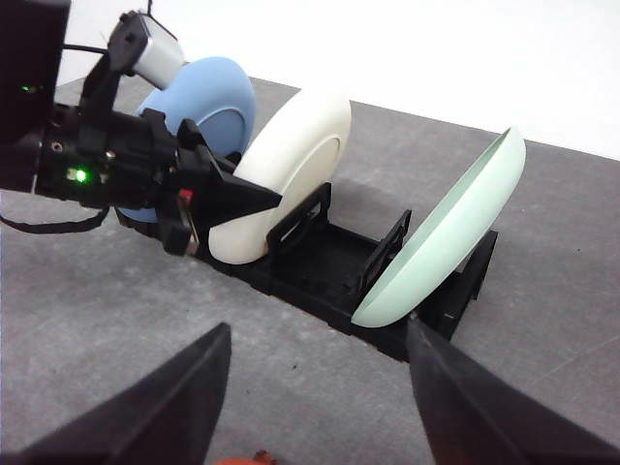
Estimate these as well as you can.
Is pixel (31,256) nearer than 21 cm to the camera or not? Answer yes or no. No.
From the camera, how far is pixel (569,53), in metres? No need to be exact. 0.60 m.
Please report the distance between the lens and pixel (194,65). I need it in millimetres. About 397 mm.
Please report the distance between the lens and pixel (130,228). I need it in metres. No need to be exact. Looks like 0.52 m.
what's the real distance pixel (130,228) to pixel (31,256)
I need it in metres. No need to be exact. About 0.10 m apart.
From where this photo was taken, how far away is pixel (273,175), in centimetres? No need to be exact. The camera is 33 cm from pixel (273,175).
